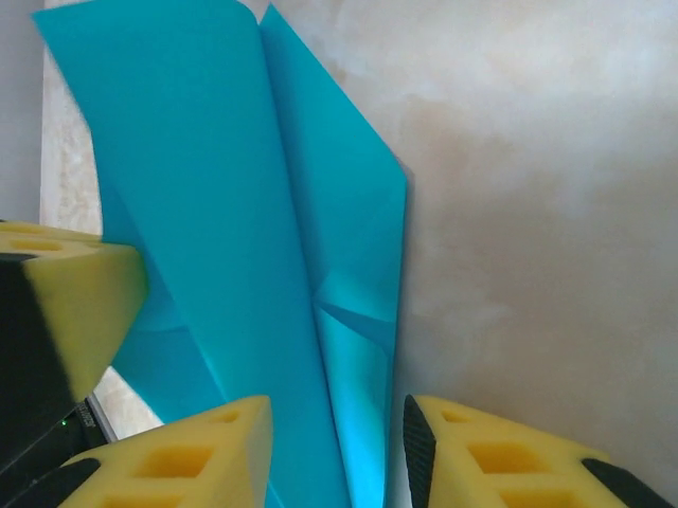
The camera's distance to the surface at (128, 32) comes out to 11 cm.
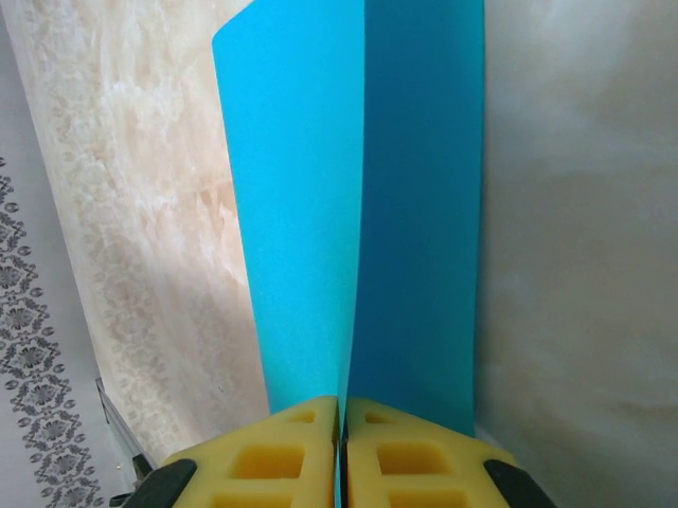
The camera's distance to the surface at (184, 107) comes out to 17 cm.
